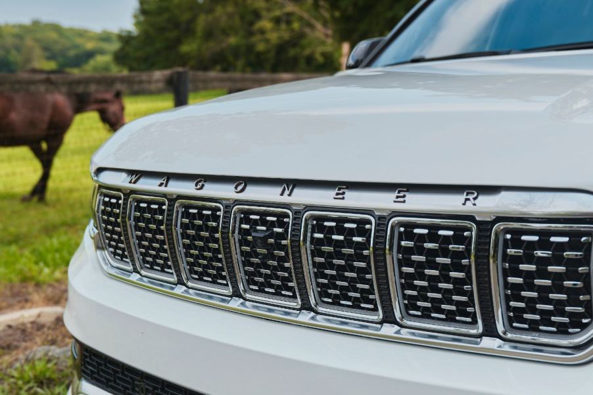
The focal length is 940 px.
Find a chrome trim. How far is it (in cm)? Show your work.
Position in the image: (398, 290)
Opposite edges: (402, 217), (451, 332)
Size in the image = sqrt((451 - 402)^2 + (332 - 217)^2) = 125 px
Actual size ≈ 22.9 cm
Distance from the camera = focal length * actual size / size in the image = 940 * 22.9 / 125 = 172.2 cm
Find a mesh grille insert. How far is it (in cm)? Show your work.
Position in the image: (434, 275)
Opposite edges: (423, 219), (448, 330)
Size in the image = sqrt((448 - 423)^2 + (330 - 219)^2) = 114 px
Actual size ≈ 20.6 cm
Distance from the camera = focal length * actual size / size in the image = 940 * 20.6 / 114 = 169.9 cm
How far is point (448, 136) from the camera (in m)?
1.708
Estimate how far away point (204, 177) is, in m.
1.857
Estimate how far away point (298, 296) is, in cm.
178.5
